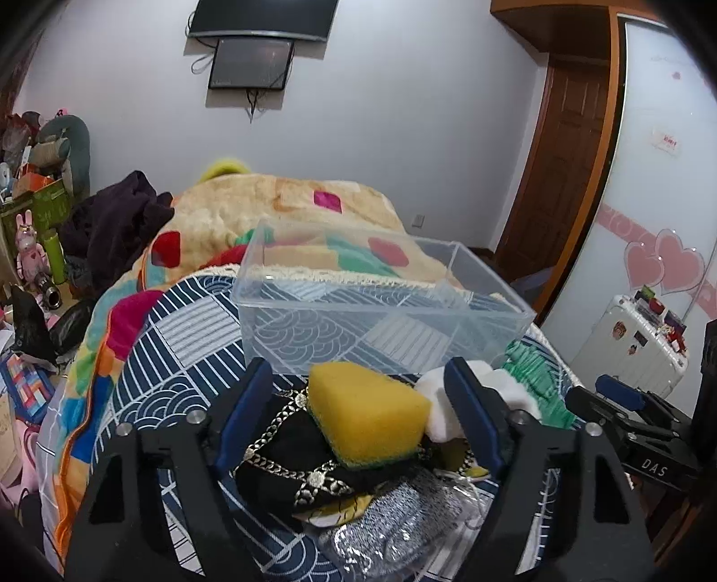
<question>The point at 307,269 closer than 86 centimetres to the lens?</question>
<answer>yes</answer>
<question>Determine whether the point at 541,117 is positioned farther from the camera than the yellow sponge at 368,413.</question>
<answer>yes</answer>
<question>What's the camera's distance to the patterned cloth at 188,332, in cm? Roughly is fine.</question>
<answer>22 centimetres from the camera.</answer>
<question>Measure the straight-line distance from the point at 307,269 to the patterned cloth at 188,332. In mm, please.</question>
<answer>I get 184 millimetres.</answer>
